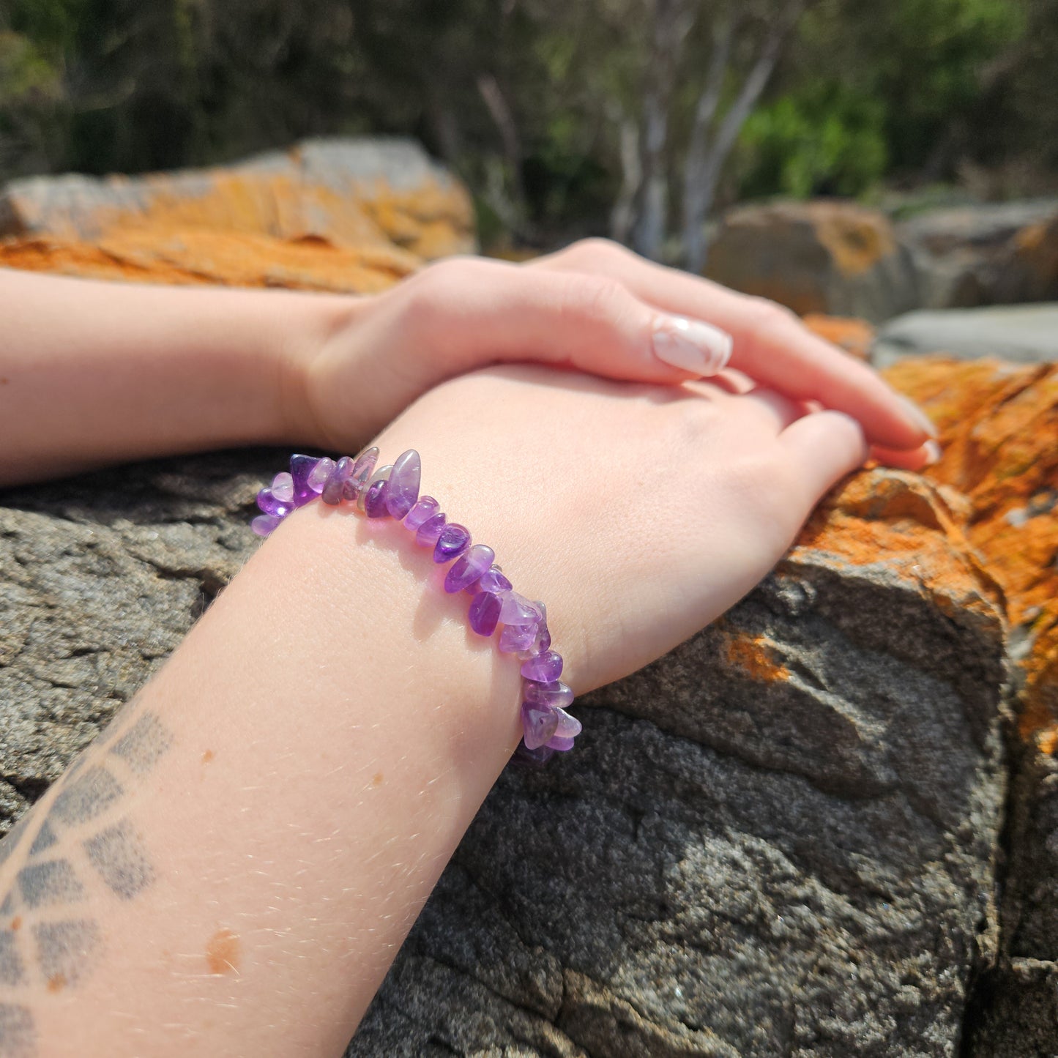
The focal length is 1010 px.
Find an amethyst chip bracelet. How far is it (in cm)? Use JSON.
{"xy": [458, 578], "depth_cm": 16.1}
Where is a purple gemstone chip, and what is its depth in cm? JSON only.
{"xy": [404, 484], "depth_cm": 16.3}
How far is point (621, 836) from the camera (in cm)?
18.8
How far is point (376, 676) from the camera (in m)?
0.152
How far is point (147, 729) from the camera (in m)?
0.152
